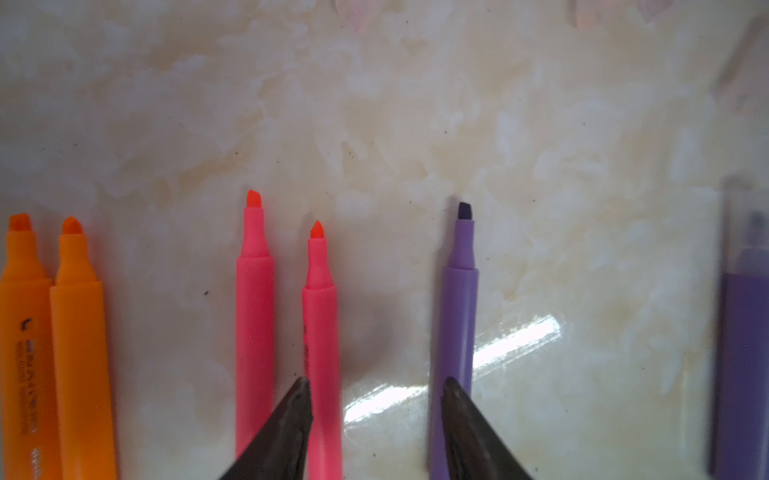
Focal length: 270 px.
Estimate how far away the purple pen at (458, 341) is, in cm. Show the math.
Actual span ≈ 1.5 cm
Edges: (438, 340), (474, 343)
Apparent span = √((474 − 438)² + (343 − 340)²) = 36 px
Depth = focal length × actual span / apparent span = 270 × 1.5 / 36 = 11.2 cm
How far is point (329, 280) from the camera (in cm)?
11.6
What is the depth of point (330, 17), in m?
0.121
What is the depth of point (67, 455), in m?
0.110
